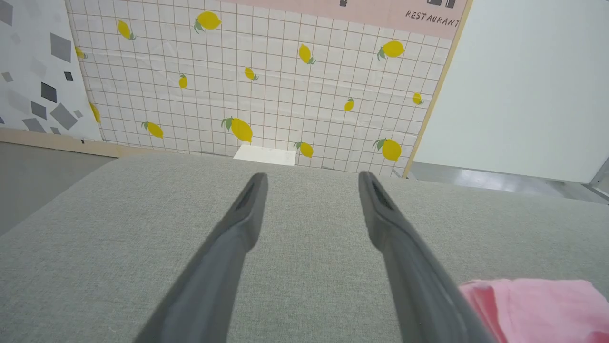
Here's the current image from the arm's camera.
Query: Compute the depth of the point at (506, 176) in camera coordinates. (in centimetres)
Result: 117.8 cm
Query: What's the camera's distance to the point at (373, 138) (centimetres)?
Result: 90.2 cm
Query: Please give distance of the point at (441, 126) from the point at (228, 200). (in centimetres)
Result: 107.1 cm
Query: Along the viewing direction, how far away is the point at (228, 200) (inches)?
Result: 12.0 in
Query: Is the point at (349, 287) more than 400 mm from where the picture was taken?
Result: no
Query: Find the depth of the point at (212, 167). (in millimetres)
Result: 378 mm
